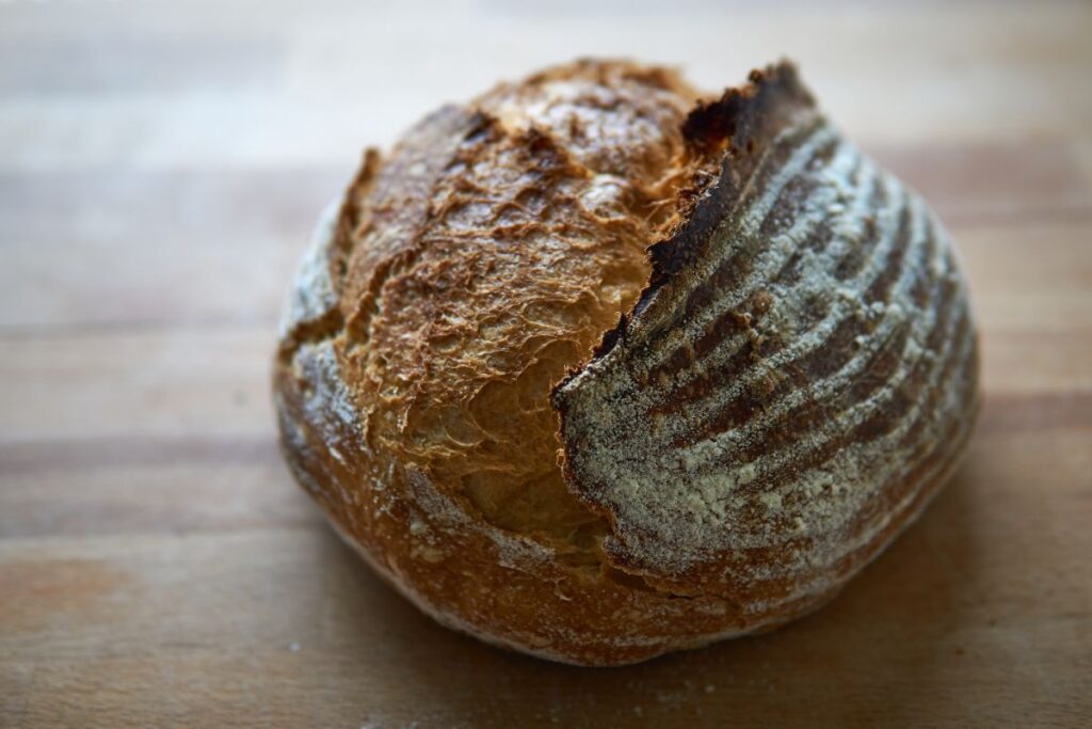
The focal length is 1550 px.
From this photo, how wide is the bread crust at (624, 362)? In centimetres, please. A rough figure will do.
about 21cm
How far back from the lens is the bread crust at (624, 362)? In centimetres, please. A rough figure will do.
about 44cm
